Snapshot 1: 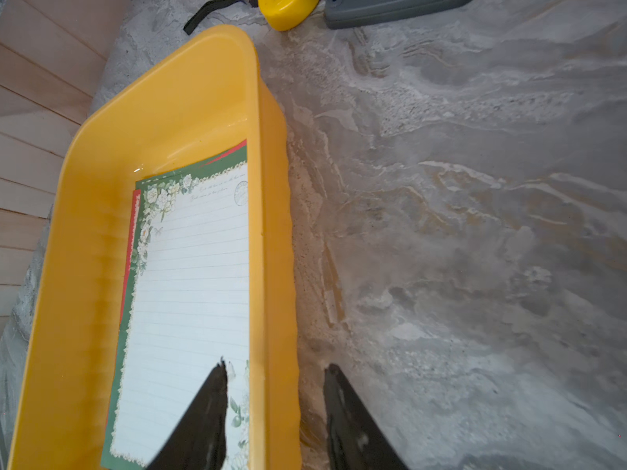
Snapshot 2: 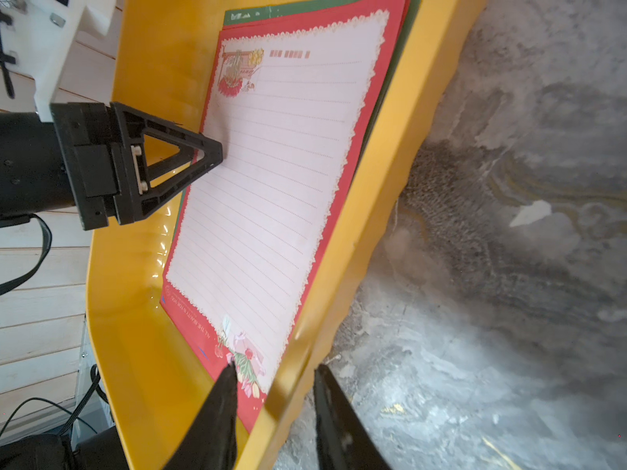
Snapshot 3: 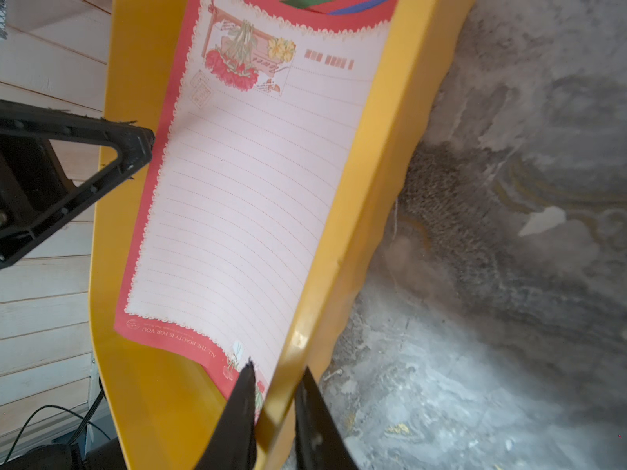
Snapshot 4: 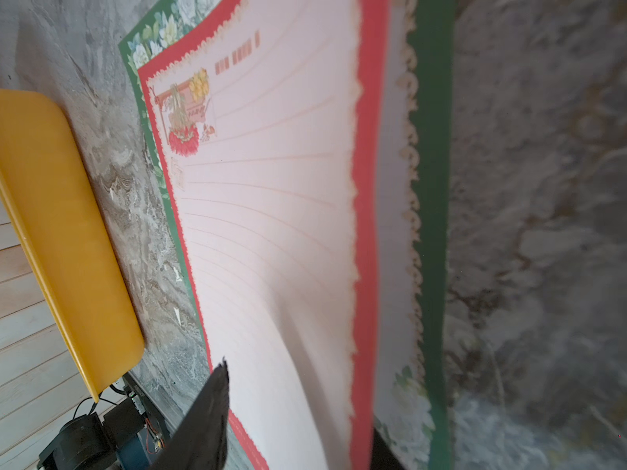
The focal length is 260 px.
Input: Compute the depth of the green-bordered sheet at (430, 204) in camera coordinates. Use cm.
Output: About 7.8 centimetres.
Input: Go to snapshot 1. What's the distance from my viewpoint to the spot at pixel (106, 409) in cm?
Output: About 22.4 centimetres.
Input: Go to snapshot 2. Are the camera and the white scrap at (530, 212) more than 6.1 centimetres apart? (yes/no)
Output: Yes.
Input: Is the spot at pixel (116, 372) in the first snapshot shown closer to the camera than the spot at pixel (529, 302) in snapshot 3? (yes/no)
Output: No.
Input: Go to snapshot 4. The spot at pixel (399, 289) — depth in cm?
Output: About 9.2 centimetres.
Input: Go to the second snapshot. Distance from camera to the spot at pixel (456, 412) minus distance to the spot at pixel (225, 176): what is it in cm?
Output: About -8.3 centimetres.
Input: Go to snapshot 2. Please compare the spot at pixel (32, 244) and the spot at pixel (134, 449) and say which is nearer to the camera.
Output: The spot at pixel (134, 449).
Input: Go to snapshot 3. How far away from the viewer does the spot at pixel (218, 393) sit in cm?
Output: About 20.4 centimetres.
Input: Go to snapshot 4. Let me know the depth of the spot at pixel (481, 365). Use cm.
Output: About 8.6 centimetres.
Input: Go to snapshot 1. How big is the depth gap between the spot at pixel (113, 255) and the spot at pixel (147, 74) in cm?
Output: About 5.8 centimetres.
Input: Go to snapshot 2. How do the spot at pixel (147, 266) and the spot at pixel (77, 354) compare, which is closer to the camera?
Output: The spot at pixel (147, 266).
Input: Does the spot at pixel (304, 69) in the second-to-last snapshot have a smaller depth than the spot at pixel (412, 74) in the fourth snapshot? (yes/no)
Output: No.
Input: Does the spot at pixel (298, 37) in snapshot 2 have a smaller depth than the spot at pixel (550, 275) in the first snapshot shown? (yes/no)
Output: No.
